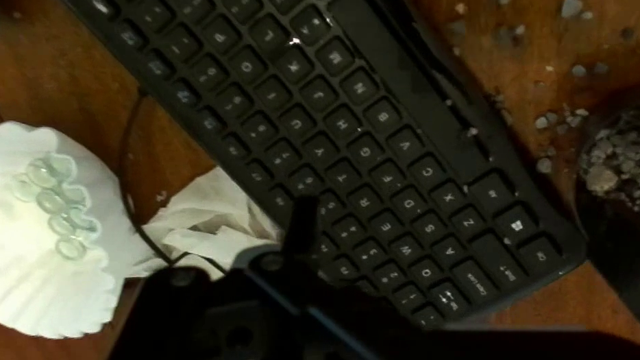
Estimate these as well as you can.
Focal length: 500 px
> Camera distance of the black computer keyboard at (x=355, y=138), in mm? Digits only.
262
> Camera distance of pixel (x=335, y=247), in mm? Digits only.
291
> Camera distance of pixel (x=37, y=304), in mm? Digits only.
349
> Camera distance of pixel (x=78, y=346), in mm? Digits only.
434
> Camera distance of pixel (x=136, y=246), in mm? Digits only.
329
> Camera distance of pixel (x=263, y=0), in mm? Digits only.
238
